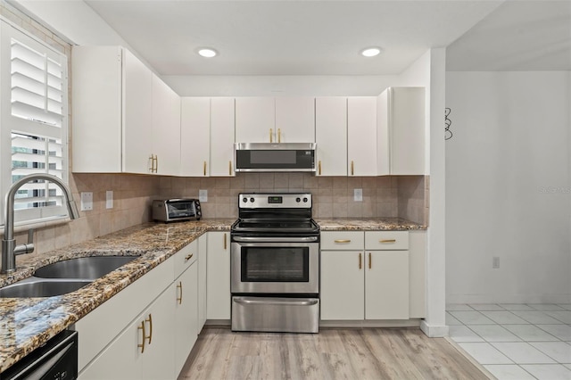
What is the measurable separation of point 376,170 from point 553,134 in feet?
6.75

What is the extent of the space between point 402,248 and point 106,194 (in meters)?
2.39

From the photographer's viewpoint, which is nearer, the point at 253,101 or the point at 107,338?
the point at 107,338

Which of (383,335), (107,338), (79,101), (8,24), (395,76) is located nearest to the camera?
(107,338)

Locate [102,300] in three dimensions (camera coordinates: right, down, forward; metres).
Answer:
(-0.61, 0.36, 1.02)

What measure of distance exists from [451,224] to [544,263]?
1.12m

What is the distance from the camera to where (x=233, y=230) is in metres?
2.63

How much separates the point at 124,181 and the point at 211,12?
147 cm

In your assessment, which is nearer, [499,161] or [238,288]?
[238,288]

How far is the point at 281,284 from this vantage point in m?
2.61

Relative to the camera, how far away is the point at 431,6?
1.96 metres

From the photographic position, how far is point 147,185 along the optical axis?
3.01 metres

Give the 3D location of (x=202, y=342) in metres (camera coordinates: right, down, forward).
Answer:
(-0.66, 1.21, 2.46)

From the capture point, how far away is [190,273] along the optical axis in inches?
84.7

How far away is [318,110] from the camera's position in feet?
9.66

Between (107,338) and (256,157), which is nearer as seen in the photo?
(107,338)

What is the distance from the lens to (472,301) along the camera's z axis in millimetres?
3283

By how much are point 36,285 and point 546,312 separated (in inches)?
162

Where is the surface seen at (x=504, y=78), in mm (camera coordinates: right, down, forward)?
(2324, -1179, 3277)

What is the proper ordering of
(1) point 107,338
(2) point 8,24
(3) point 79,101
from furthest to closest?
(3) point 79,101 > (2) point 8,24 > (1) point 107,338

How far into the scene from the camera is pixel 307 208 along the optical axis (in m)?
3.12

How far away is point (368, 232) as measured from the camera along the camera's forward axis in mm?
2646

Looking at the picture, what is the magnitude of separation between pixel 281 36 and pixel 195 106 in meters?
1.09
